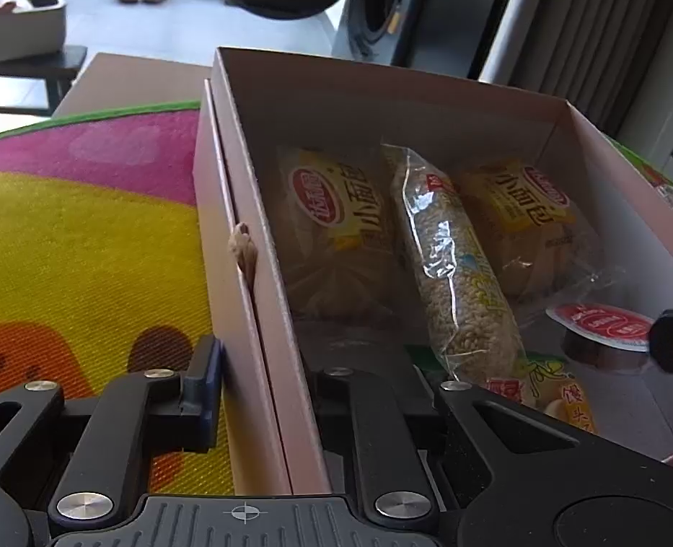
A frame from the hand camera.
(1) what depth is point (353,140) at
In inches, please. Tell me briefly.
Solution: Seen from the camera, point (353,140) lies at a depth of 9.5in.
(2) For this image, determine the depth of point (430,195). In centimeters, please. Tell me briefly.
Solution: Point (430,195) has a depth from the camera of 19.4cm.
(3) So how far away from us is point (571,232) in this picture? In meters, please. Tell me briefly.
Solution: Along the camera's viewing axis, point (571,232) is 0.234m out.
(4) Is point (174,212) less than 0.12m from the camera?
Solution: nope
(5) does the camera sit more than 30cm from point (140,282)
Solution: nope
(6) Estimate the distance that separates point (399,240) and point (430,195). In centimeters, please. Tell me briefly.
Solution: distance from point (399,240) to point (430,195) is roughly 2.1cm
